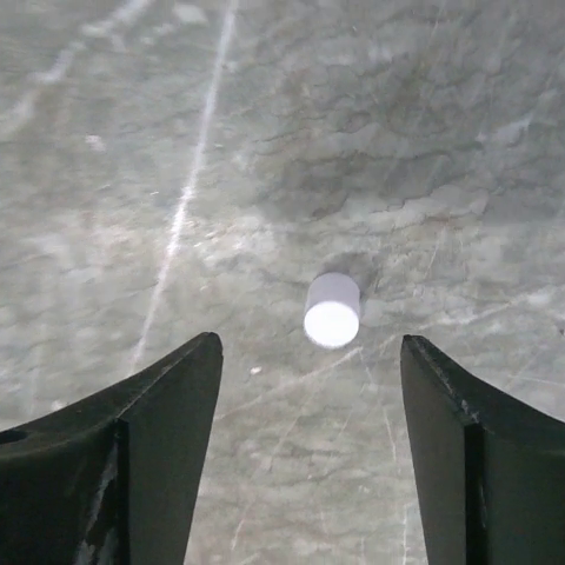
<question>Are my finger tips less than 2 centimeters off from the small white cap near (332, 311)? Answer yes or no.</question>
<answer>No.</answer>
